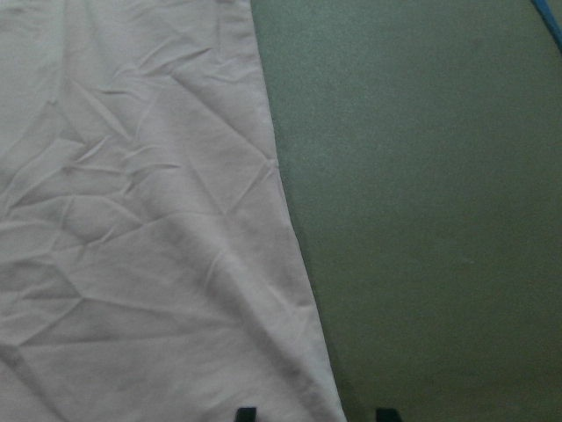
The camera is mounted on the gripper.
Is pixel <413, 62> at a shallower depth than pixel <334, 275>?

no

